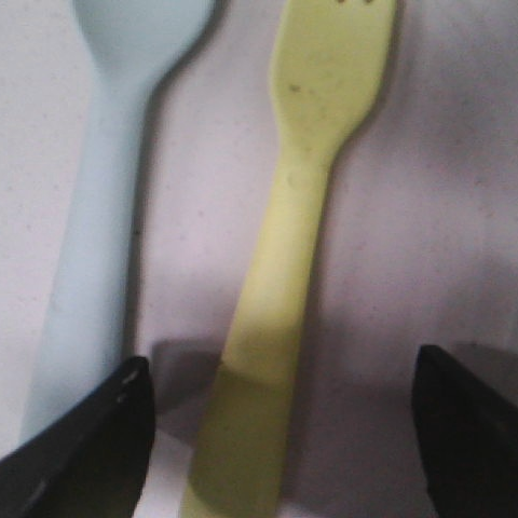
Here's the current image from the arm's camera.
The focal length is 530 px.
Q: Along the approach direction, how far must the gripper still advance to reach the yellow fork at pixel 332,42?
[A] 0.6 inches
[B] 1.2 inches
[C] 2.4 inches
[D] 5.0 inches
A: B
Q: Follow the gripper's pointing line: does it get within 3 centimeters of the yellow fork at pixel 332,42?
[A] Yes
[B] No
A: B
